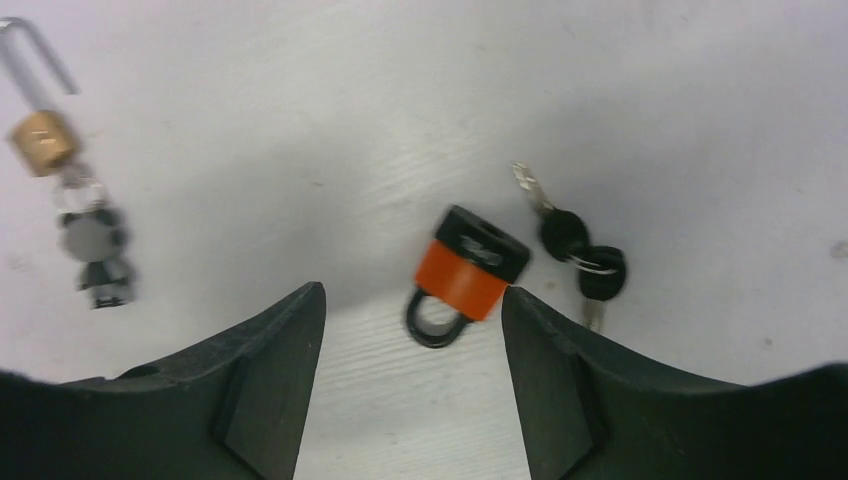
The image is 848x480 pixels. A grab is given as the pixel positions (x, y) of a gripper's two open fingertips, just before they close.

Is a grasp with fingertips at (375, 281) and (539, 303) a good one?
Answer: Yes

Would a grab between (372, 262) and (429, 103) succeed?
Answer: No

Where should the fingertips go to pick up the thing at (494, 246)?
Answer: [[413, 227], [529, 296]]

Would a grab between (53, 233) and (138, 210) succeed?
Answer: Yes

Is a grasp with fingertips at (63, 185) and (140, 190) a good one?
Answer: No

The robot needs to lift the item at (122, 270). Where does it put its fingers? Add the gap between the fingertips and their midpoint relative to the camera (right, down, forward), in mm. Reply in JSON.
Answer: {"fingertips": [[60, 264], [155, 248]], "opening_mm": 68, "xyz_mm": [-186, 10, 254]}

